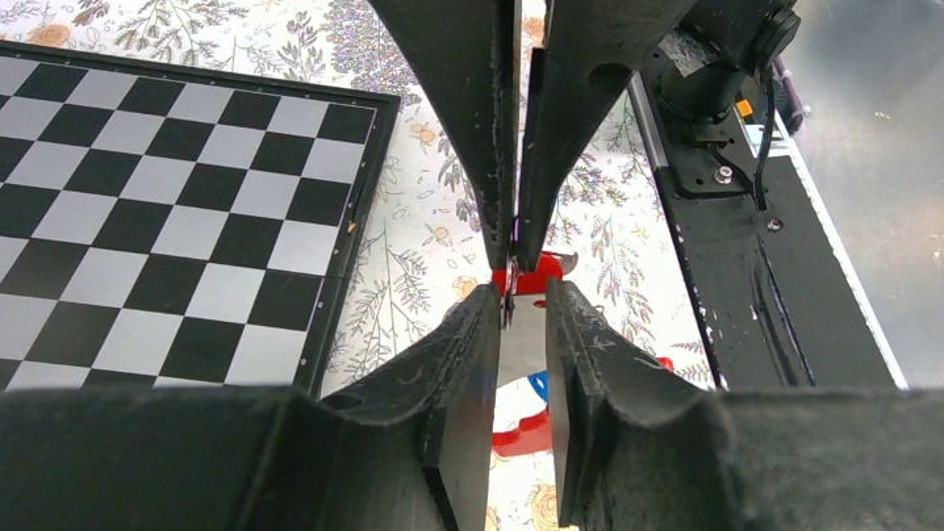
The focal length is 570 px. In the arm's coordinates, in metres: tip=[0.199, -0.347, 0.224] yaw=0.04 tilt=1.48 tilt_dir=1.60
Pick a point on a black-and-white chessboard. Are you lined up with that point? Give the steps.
Black-and-white chessboard: at (171, 182)
Spot straight below the gripper: (520, 292)
Offset right in the picture ≈ -0.218 m
Offset up in the picture ≈ 0.164 m
Picture right, in the arm's axes = (cos(yaw), sin(yaw)) = (cos(0.04), sin(0.04)) = (0.999, 0.040)
Picture up, in the arm's axes = (-sin(yaw), cos(yaw)) = (-0.040, 0.999)
Move = offset right × picture right + offset up × picture up = -0.218 × (0.999, 0.040) + 0.164 × (-0.040, 0.999) = (-0.224, 0.155) m
New position = tip + move = (0.199, -0.347) + (-0.224, 0.155) = (-0.025, -0.192) m
Distance to move = √((-0.224)² + 0.155²) = 0.272 m
Lined up (within 0.02 m)? 0.272 ≥ 0.02, so no
